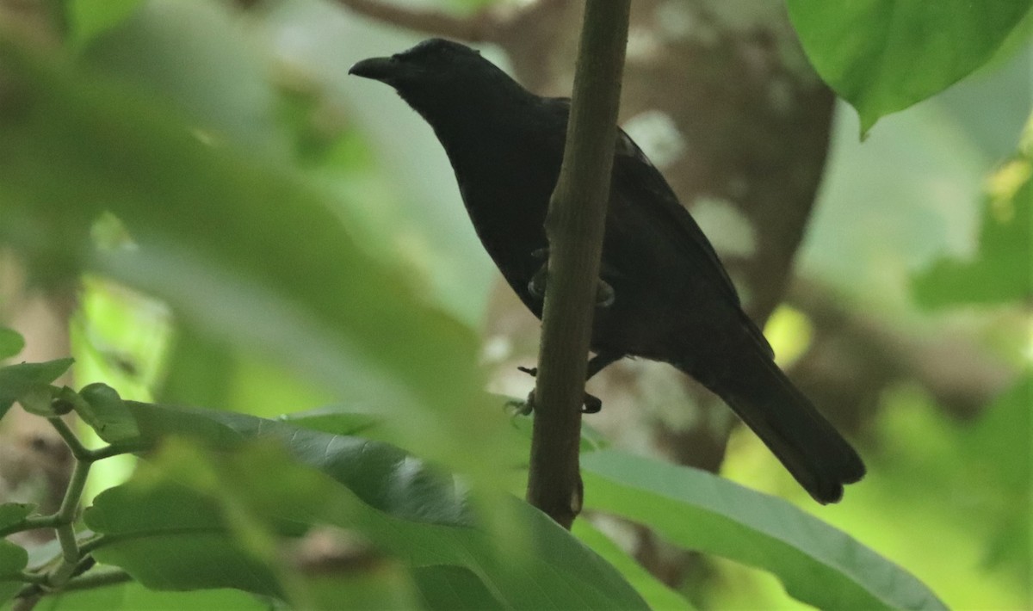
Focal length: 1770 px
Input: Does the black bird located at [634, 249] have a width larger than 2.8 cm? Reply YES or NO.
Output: YES
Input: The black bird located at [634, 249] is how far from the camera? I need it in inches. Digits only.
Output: 23.5
